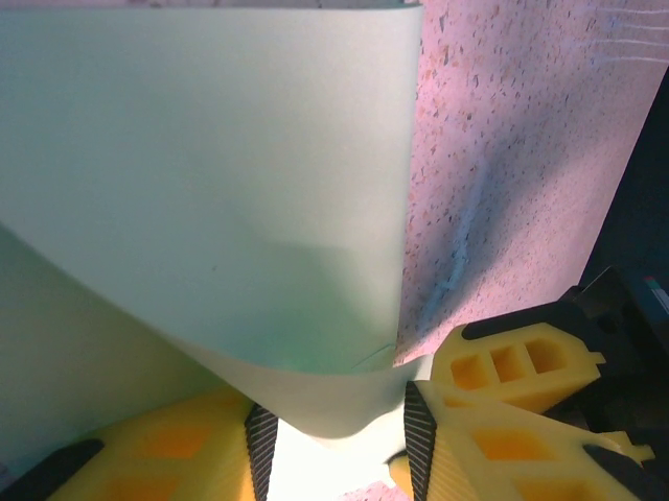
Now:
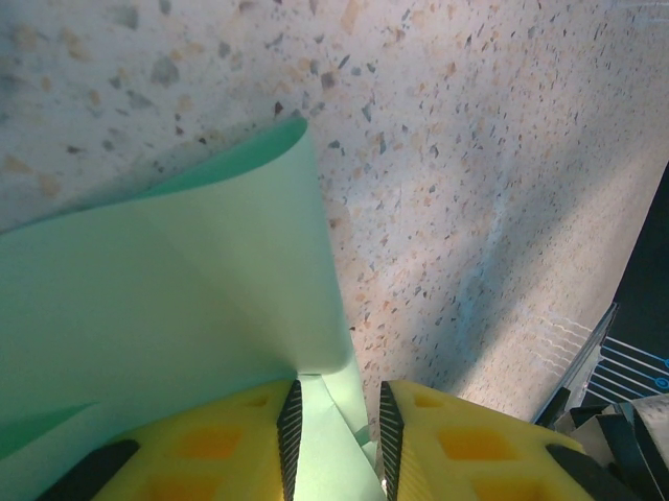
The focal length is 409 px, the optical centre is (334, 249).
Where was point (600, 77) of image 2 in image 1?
[585, 69]
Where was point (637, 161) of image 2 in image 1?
[601, 165]
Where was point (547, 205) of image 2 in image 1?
[537, 175]
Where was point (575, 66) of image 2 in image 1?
[571, 49]
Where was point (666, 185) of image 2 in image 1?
[618, 201]
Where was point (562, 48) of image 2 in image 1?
[564, 28]
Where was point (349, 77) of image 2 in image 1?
out of view
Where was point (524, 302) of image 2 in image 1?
[510, 268]
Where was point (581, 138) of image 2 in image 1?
[567, 121]
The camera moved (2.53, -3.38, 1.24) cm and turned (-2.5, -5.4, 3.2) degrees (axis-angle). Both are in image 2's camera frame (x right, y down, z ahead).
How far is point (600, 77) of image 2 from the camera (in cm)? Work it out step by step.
Match in image 1: (585, 69)
Lens distortion: small
Without the rotation = (585, 69) rotated by (2.5, 5.4, -3.2) degrees = (636, 18)
Parallax in y = 18 - 77 = -59 px
Pixels from centre = 18 - 249 = -231 px
Depth = (focal length * move down - pixels from centre * move ahead) / parallax = (409 * (-3.38) - (-231) * 1.24) / (-59) = (-1382.42 - (-286.44)) / (-59) = -1095.98 / (-59) = 18.6 cm
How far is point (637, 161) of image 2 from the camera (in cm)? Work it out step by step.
Match in image 1: (601, 165)
Lens distortion: small
Without the rotation = (601, 165) rotated by (2.5, 5.4, -3.2) degrees = (657, 122)
Parallax in y = 122 - 161 = -39 px
Pixels from centre = 122 - 249 = -127 px
Depth = (focal length * move down - pixels from centre * move ahead) / parallax = (409 * (-3.38) - (-127) * 1.24) / (-39) = (-1382.42 - (-157.48)) / (-39) = -1224.94 / (-39) = 31.4 cm
